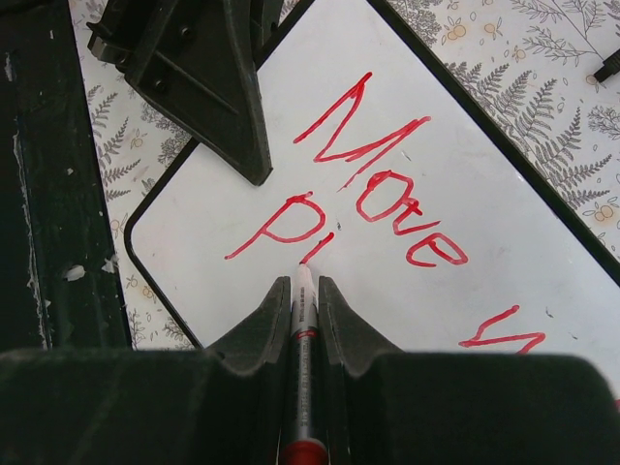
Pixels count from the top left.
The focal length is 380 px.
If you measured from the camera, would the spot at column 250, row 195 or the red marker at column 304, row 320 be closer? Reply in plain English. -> The red marker at column 304, row 320 is closer to the camera.
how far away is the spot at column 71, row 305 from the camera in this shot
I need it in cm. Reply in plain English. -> Close to 30.0 centimetres.
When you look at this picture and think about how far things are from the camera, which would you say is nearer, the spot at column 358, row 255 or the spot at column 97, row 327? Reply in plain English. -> The spot at column 358, row 255 is the nearer one.
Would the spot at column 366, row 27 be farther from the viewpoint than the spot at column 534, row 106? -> no
